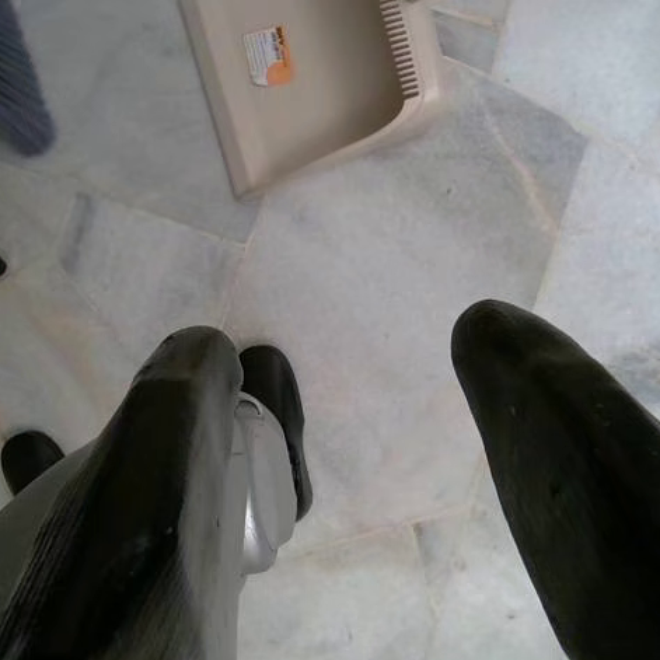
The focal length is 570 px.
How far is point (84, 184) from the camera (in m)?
0.636
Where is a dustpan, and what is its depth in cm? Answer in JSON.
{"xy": [313, 83], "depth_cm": 61.0}
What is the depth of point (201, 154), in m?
0.628
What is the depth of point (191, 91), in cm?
62.5
